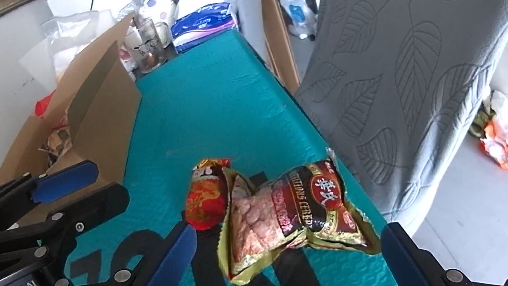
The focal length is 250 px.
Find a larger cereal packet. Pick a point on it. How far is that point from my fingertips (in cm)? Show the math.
Where the fingertips would meet: at (290, 221), depth ≈ 12.9 cm
Larger cereal packet: at (304, 208), depth ≈ 13.4 cm
Forward = object depth − fingertip depth = 13.4 − 12.9 = 0.5 cm
Right of the fingertips ≈ 0.7 cm
Down from the fingertips ≈ -0.6 cm
Straight-line distance = √(forward² + right² + down²) = √(0.5² + 0.7² + (-0.6)²) = 1.0 cm
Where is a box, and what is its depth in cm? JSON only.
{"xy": [99, 96], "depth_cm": 24.0}
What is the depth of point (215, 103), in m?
0.301
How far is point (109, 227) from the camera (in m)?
0.210
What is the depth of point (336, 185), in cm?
15.2
